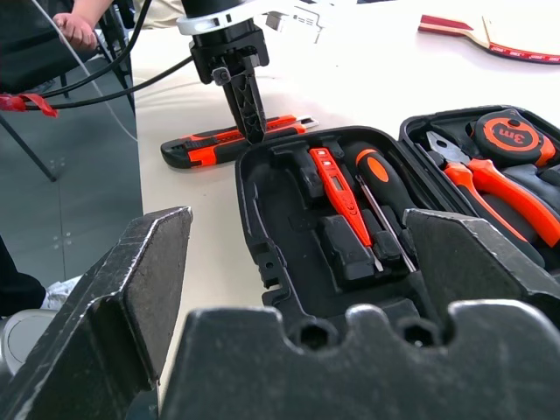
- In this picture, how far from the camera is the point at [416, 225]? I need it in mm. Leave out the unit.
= 97
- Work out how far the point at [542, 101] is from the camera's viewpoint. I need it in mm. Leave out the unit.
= 343
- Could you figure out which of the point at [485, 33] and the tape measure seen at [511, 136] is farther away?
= point at [485, 33]
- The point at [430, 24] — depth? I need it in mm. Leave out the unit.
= 471
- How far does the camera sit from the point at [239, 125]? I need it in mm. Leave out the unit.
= 304
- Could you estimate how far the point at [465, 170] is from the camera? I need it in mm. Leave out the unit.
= 263
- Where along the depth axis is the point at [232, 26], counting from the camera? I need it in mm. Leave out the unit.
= 254
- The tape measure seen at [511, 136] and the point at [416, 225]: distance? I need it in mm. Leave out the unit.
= 257
